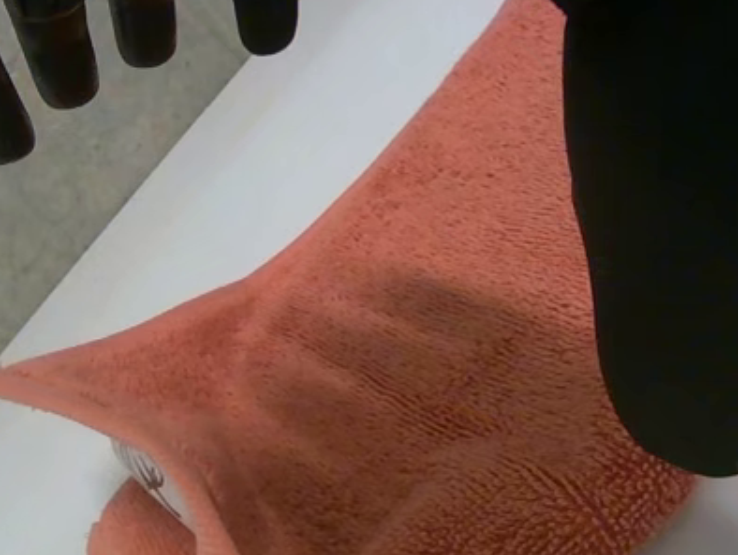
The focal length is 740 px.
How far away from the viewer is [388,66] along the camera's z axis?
0.43 metres

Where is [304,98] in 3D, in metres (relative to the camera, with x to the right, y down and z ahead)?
(-0.044, -0.118, 0.494)

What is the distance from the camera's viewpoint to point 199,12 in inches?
25.42

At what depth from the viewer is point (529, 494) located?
15.9 cm

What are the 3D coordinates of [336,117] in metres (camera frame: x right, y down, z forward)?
(-0.020, -0.093, 0.435)

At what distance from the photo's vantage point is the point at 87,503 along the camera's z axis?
320 millimetres

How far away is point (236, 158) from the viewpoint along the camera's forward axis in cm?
50.6

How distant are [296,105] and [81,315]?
213 mm

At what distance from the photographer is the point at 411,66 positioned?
412 millimetres

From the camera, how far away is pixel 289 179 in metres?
0.42

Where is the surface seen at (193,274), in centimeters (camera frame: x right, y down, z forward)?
(-10.1, -0.2, 41.7)

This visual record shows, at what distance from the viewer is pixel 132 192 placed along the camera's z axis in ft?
2.09

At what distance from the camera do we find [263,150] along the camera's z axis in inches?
18.86
